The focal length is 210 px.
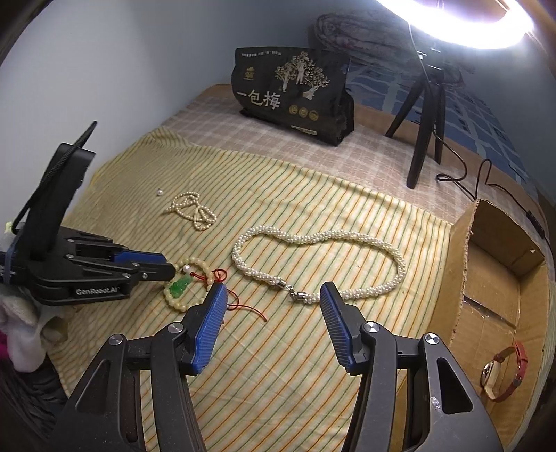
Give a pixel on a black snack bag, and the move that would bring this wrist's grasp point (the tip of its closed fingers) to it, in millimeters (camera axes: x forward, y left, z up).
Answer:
[295, 94], offset (150, -33, 246)

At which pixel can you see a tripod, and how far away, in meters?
[424,132], 0.209 meters

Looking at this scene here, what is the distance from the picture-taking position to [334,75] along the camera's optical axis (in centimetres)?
22.7

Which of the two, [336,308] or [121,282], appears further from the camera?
[121,282]

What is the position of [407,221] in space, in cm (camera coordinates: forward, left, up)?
(20.9, -15.2, 1.1)

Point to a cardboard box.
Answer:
[493,278]

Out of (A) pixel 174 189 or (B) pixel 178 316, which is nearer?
(B) pixel 178 316

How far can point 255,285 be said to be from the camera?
0.640ft

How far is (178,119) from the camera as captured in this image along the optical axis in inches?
16.68

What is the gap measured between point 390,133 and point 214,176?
0.303m

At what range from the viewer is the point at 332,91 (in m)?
0.240

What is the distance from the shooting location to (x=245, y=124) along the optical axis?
0.354m

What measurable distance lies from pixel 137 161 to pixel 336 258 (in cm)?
39.2

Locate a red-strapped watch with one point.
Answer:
(504, 372)

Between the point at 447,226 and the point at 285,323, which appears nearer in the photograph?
the point at 285,323

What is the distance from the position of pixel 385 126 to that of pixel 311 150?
0.593 ft

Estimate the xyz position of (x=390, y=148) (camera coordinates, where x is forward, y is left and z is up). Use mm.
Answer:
(292, -191, 133)

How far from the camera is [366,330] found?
0.067 m

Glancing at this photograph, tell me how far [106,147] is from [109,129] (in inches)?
1.64

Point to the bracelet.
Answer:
(189, 289)

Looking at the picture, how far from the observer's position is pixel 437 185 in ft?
0.797

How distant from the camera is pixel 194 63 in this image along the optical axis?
1.337 ft
